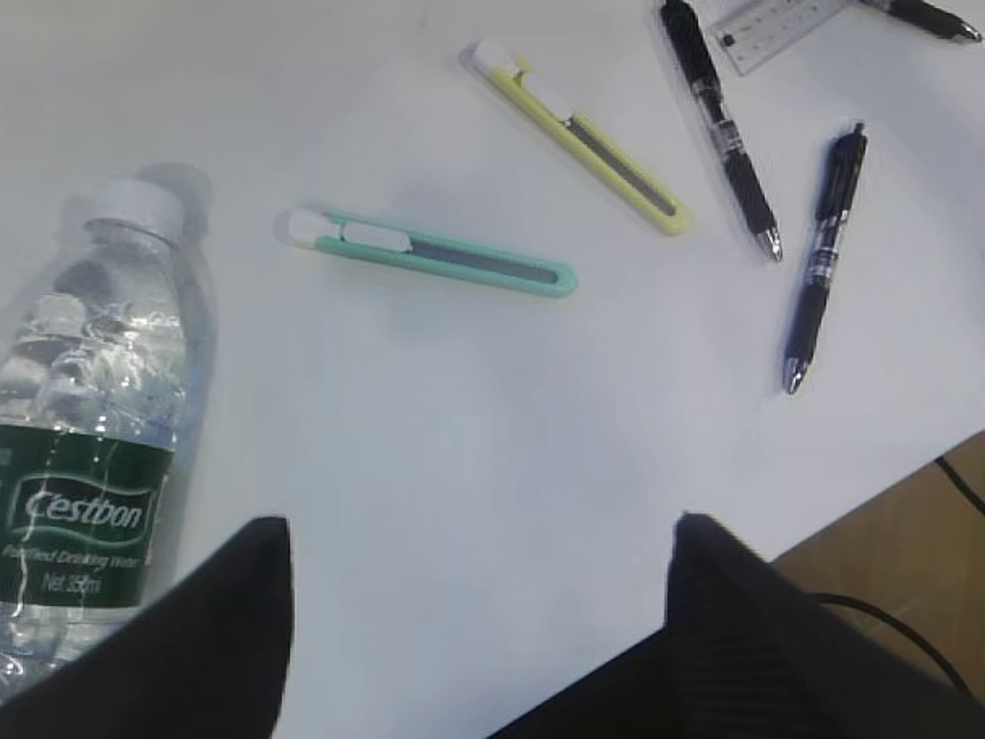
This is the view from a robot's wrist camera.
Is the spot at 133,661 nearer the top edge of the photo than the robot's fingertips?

No.

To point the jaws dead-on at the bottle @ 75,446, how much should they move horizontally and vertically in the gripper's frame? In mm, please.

Left: 129 millimetres, down: 45 millimetres.

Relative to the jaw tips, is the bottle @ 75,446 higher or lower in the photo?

Higher.

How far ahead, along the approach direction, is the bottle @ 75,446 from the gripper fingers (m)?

0.129 metres.

